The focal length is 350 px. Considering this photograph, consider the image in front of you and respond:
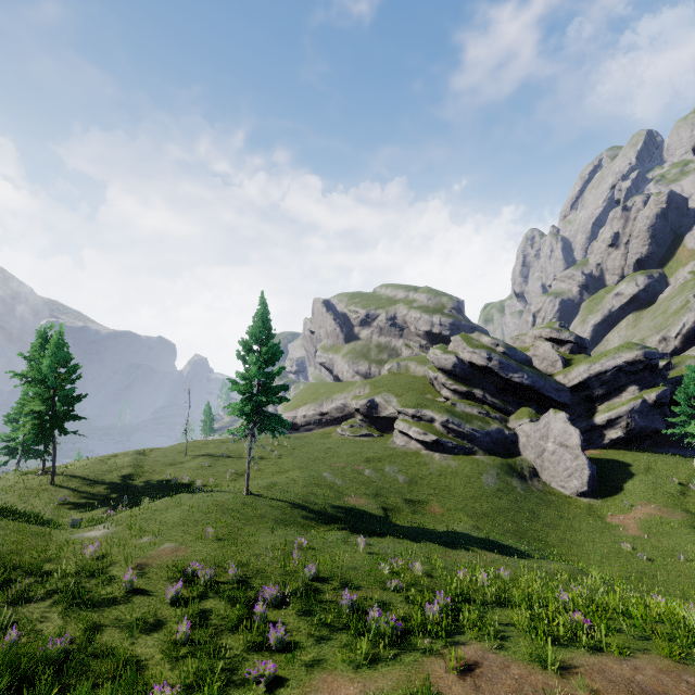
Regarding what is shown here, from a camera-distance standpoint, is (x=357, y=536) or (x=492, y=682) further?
(x=357, y=536)

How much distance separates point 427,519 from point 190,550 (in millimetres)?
19153

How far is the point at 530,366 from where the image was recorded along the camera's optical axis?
4822cm

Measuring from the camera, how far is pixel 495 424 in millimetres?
44312

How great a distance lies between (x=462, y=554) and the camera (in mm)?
21594

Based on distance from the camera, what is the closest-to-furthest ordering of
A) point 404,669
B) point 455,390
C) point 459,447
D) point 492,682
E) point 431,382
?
point 492,682 → point 404,669 → point 459,447 → point 455,390 → point 431,382

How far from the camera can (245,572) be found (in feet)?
50.4

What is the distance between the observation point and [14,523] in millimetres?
17891

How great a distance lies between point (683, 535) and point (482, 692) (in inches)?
1253

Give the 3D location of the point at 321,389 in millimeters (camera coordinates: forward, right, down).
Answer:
(61812, -4539, 7437)

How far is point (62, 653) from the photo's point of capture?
10383mm

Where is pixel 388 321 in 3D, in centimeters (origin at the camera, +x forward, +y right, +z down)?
(7756, 909, -570)

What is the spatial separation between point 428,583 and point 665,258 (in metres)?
97.3

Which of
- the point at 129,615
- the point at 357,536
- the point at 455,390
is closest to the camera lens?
the point at 129,615

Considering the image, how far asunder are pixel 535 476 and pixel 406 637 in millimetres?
35504

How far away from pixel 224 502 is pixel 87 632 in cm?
1288

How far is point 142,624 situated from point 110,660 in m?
1.45

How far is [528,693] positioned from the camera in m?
8.48

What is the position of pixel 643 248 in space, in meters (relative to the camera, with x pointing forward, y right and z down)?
(77.94, 66.37, -22.29)

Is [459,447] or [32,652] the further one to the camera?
[459,447]

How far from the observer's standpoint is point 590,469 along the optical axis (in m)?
36.3

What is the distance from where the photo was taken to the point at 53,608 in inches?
498

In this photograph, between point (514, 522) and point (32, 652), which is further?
point (514, 522)
